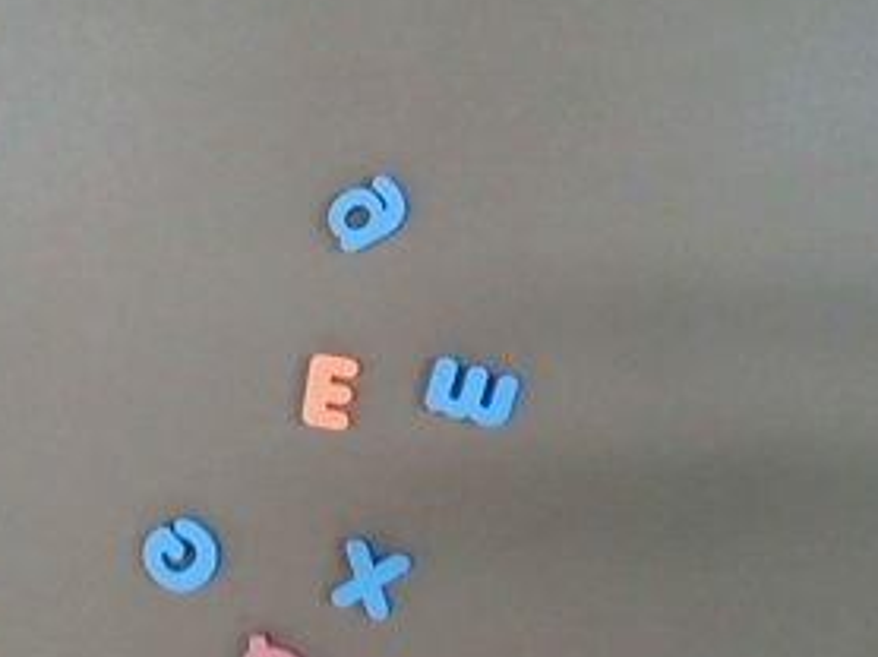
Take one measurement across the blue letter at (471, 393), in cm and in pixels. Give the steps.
Physical span ≈ 3.8 cm
Edges: (431, 382), (513, 405)
Apparent span = √((513 − 431)² + (405 − 382)²) = 85 px
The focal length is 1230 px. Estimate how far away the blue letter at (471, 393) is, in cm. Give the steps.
Depth = focal length × physical span / apparent span = 1230 × 3.8 / 85 = 55.0 cm
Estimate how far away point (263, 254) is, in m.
0.54
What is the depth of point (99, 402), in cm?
54.4
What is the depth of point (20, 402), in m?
0.54
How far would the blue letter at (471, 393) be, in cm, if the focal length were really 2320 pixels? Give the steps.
Depth = focal length × physical span / apparent span = 2320 × 3.8 / 85 = 103.7 cm
